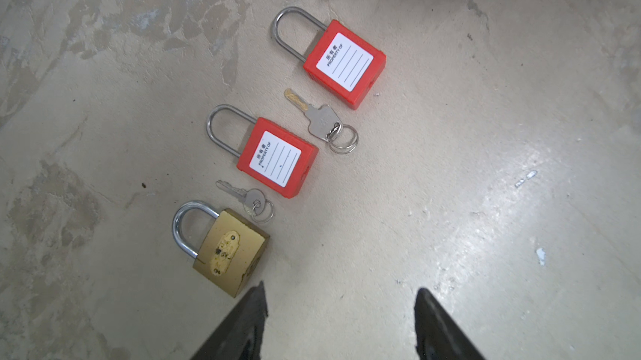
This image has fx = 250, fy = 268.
**Any idea how wide the brass padlock near (235,242) is?
a) 3.0 centimeters
b) 1.1 centimeters
c) 4.9 centimeters
d) 1.8 centimeters**
c

**Could you tell me whether the red padlock near (345,64) would fit into a gap 2 centimeters wide?
a) Yes
b) No**
b

**I need the length of the brass padlock near (235,242).
a) 2.1 centimeters
b) 7.3 centimeters
c) 3.2 centimeters
d) 4.8 centimeters**
b

**How far does the red padlock near (345,64) sit from the brass padlock near (235,242)?
a) 14.1 centimeters
b) 26.4 centimeters
c) 49.5 centimeters
d) 7.5 centimeters**
a

